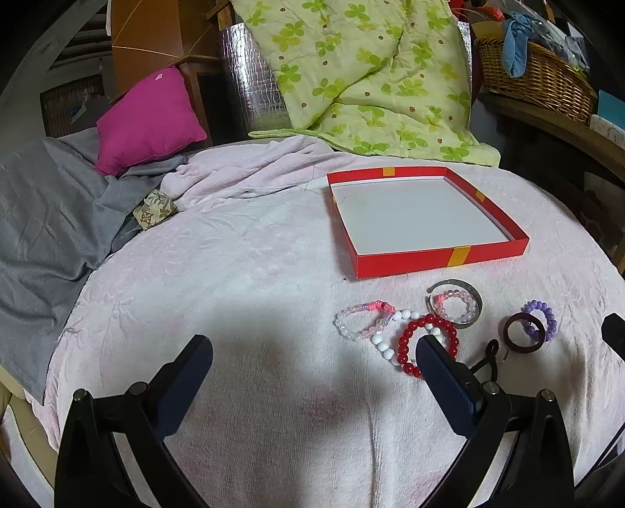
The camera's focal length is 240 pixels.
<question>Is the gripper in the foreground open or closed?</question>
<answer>The gripper is open, with its two fingers spread apart.</answer>
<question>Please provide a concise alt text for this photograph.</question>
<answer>A robotic gripper reaches over a pale cloth on which several bracelets lie near a shallow open container.</answer>
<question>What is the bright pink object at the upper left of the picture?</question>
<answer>A pillow or cushion</answer>
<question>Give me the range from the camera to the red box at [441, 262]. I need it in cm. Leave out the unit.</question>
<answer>24.7</answer>
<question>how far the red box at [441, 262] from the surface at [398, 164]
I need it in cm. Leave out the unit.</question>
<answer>39.8</answer>
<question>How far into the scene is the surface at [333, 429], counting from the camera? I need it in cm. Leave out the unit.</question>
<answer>15.2</answer>
